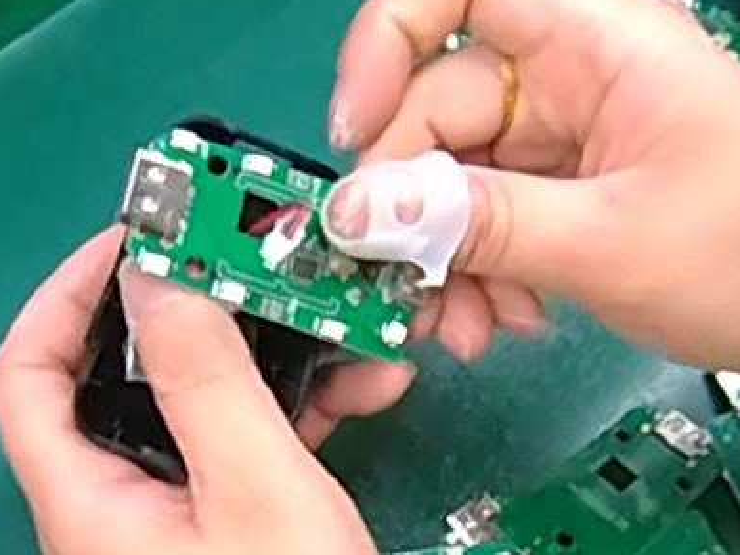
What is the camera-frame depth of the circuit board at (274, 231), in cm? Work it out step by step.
Edges: (128, 176), (423, 301)
Real size across the line of sight: about 6.2 cm
Size in the image = sqrt((423 - 128)^2 + (301 - 176)^2) = 320 px
Focal length: about 1190 px
Depth = focal length * real size / size in the image = 1190 * 6.2 / 320 = 23.1 cm
